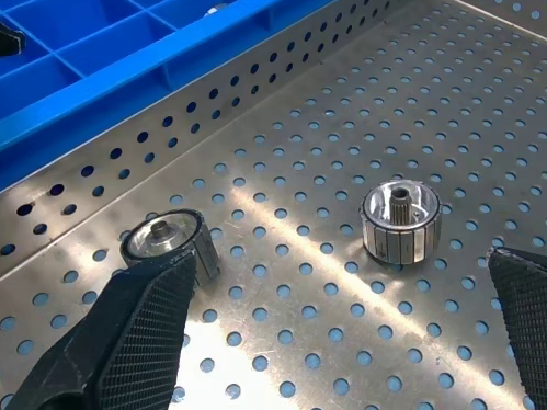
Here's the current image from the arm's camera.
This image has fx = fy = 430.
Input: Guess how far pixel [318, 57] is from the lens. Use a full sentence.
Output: The range from the camera to pixel [318, 57] is 0.312 metres.
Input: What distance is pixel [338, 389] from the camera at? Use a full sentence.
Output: From where the picture was taken, pixel [338, 389] is about 0.184 metres away.
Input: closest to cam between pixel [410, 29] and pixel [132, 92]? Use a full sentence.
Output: Between pixel [410, 29] and pixel [132, 92], the one closer to the camera is pixel [132, 92].
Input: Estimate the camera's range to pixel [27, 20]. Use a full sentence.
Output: From where the picture was taken, pixel [27, 20] is about 0.272 metres away.
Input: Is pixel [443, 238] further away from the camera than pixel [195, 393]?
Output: yes
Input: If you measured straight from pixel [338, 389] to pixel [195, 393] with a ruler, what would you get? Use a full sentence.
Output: The real-world distance between pixel [338, 389] and pixel [195, 393] is approximately 0.061 metres.
